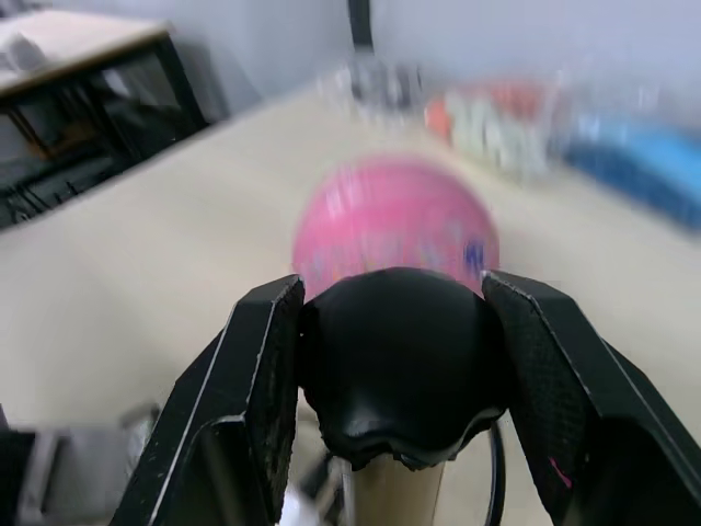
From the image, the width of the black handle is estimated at 4.0 centimeters.
